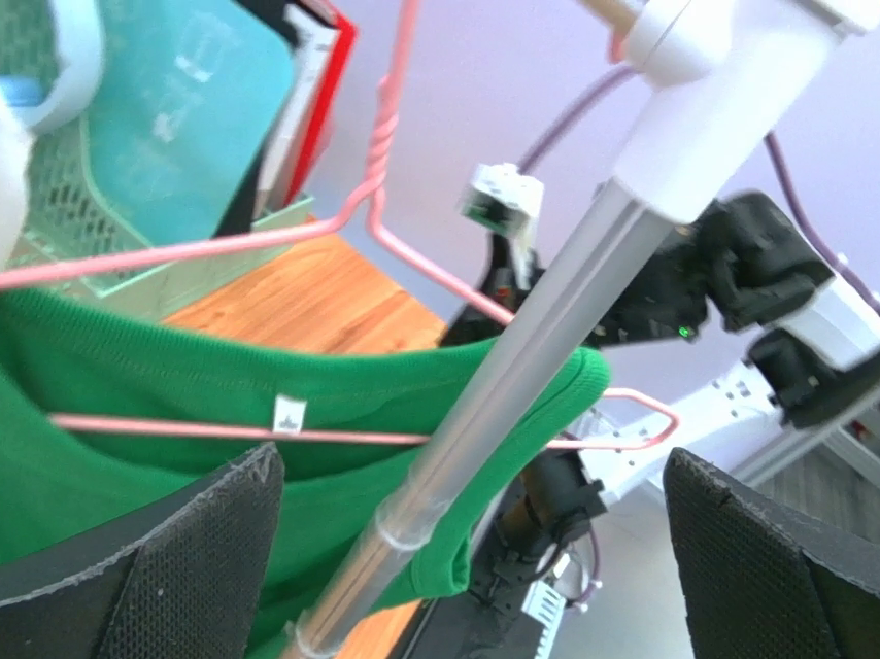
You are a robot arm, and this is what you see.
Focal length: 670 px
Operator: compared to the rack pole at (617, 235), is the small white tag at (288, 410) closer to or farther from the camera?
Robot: Farther
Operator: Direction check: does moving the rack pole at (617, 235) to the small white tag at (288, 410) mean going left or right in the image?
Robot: Left
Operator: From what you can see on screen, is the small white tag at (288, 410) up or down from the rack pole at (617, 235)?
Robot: Down
